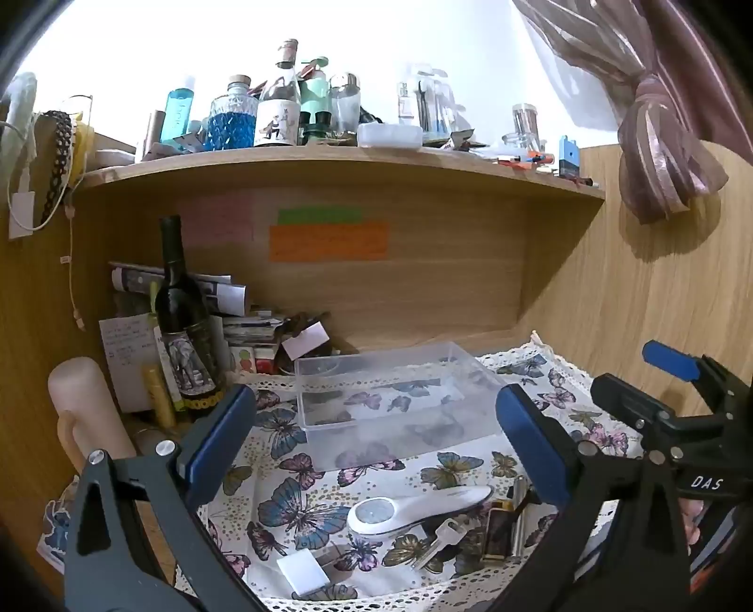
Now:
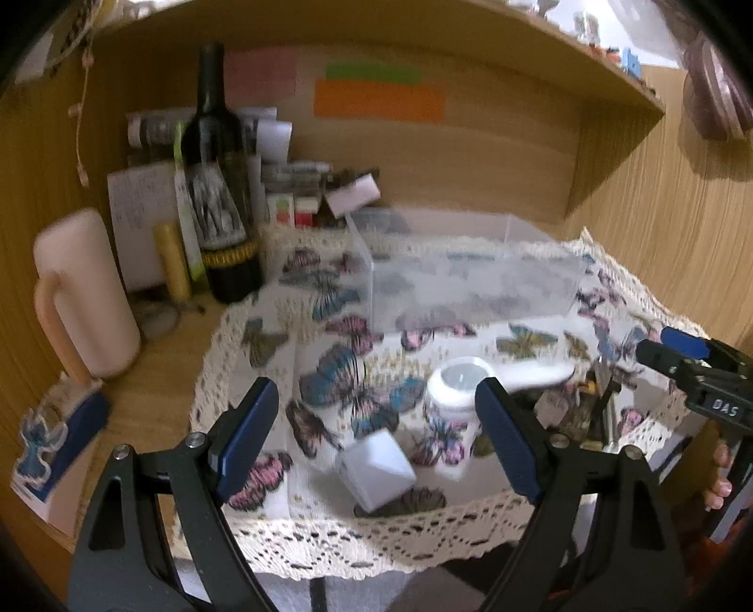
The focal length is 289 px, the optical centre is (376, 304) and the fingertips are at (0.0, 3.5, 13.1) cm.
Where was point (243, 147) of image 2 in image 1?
[205, 311]
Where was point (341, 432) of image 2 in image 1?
[286, 544]
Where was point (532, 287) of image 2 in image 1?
[469, 411]
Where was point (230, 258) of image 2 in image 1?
[203, 403]
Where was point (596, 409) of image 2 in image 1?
[505, 525]
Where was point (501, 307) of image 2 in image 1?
[434, 437]
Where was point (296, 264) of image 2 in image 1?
[259, 404]
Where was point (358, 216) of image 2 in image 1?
[310, 362]
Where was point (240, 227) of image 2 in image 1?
[209, 380]
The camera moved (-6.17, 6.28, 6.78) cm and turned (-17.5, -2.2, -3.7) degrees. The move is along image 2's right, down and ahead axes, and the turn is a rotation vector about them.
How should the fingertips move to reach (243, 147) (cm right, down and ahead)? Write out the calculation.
Same point in image 1: (205, 311)
Lens distortion: too large to triangulate
Estimated depth ≈ 24.2 cm
Right of the camera ≈ -13.7 cm
Down from the camera ≈ -16.1 cm
From the fingertips = (right, down, depth) - fingertips = (-13.7, -16.1, 24.2) - (0.0, 3.5, 13.1) = (-13.7, -19.6, 11.1) cm
Between the fingers? no
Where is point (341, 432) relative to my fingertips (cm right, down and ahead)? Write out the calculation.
Same point in image 1: (286, 544)
Lens distortion: too large to triangulate
Estimated depth ≈ 17.4 cm
Right of the camera ≈ -2.3 cm
Down from the camera ≈ 8.3 cm
From the fingertips = (right, down, depth) - fingertips = (-2.3, 8.3, 17.4) - (0.0, 3.5, 13.1) = (-2.3, 4.8, 4.3) cm
Between the fingers? no
